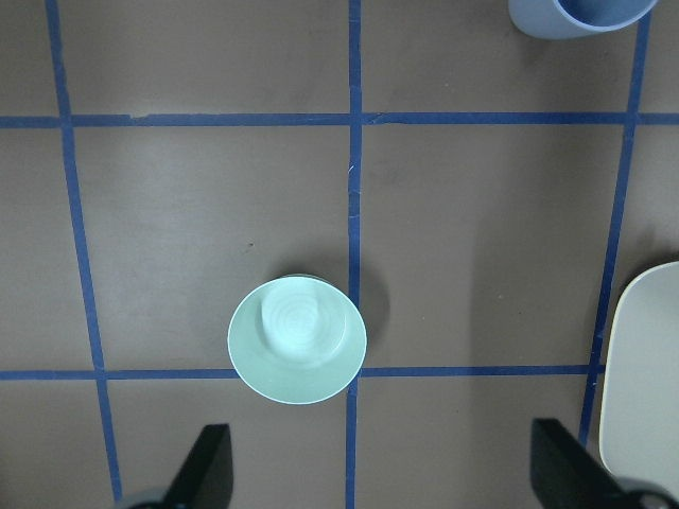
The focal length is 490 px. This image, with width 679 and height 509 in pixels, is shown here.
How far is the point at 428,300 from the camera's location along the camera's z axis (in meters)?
0.46

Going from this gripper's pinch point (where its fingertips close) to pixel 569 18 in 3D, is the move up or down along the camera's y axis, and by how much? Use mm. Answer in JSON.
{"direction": "up", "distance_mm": 205}

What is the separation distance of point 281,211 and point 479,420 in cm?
28.8

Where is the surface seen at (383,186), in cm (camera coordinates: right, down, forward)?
(3.3, -5.7, 43.1)

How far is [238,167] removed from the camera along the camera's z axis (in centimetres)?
42.5

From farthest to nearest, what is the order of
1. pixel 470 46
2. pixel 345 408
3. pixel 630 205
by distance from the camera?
1. pixel 345 408
2. pixel 630 205
3. pixel 470 46

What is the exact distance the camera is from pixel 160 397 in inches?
19.02

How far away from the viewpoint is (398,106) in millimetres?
414

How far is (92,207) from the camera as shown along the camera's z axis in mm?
432

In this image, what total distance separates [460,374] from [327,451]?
15.8 cm

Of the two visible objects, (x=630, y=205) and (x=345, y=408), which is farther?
(x=345, y=408)

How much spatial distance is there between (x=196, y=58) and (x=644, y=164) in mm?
394

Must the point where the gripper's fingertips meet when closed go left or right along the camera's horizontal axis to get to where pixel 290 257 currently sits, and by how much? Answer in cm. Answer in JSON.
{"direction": "left", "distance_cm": 6.2}

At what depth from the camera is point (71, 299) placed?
0.46 metres

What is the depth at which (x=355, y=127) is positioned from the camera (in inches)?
16.44

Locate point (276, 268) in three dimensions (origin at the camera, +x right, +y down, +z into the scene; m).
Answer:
(-0.064, 0.016, 0.450)

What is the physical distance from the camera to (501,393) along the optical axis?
0.49 metres

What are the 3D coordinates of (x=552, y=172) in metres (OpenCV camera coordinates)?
(0.181, -0.069, 0.430)

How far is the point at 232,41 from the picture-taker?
398 mm

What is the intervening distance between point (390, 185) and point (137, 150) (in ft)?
0.72

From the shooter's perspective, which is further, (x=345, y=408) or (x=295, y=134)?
(x=345, y=408)

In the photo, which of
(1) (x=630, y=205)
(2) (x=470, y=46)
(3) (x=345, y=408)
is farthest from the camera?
(3) (x=345, y=408)

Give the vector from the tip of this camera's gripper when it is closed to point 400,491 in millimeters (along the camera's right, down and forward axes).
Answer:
(47, 194, 358)

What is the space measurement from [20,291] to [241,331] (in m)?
0.21

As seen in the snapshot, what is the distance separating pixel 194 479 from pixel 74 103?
15.51 inches

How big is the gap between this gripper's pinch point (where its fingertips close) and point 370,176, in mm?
297
